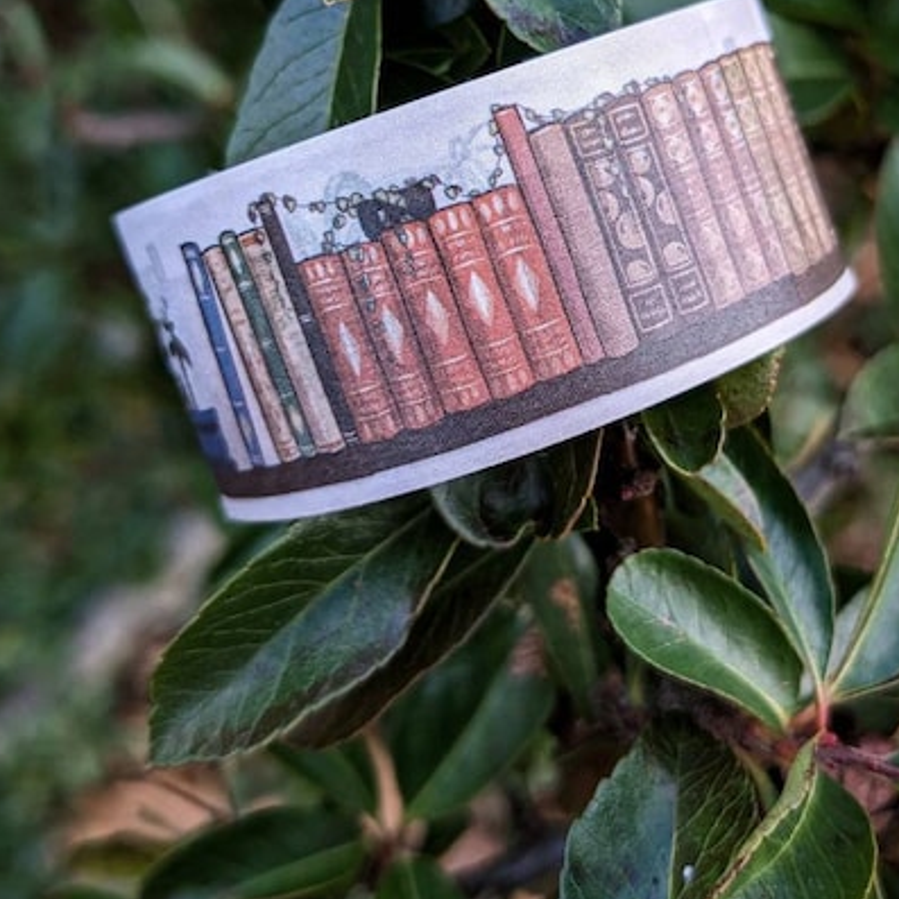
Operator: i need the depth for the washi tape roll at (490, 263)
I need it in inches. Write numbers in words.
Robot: Four inches
